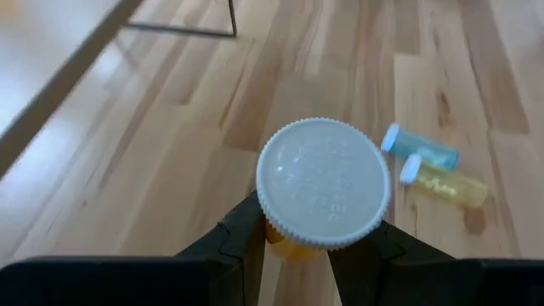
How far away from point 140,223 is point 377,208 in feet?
0.749

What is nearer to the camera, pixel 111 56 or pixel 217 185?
pixel 217 185

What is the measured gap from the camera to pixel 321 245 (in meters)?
0.061

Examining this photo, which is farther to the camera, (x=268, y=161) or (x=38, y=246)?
(x=38, y=246)

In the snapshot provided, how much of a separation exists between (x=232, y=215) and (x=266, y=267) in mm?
153

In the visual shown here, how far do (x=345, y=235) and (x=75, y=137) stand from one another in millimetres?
323

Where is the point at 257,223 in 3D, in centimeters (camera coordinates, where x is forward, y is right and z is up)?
(7.6, -0.4, -1.9)

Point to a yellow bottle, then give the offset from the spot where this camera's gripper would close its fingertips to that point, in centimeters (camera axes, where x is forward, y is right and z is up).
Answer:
(446, 184), offset (13.2, 14.3, -0.6)

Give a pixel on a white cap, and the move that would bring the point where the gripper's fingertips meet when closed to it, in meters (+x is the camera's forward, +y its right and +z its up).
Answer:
(323, 184), offset (-0.045, 0.002, 0.012)

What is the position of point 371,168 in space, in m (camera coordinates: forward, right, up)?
(0.066, 0.024, -0.003)

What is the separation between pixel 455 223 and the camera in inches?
8.95

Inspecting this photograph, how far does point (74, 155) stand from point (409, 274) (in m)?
0.320

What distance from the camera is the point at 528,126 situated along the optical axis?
274mm

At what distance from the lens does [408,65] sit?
0.325 m

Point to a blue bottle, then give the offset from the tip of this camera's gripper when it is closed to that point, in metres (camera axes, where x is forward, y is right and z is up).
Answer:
(422, 149), offset (0.138, 0.124, 0.025)

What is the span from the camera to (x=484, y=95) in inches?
11.69

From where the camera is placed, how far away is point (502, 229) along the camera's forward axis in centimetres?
22.3

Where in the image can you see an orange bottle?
[292,242]

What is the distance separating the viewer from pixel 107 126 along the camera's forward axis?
0.294 m

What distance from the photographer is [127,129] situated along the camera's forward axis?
291 millimetres

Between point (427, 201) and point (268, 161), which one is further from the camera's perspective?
point (427, 201)
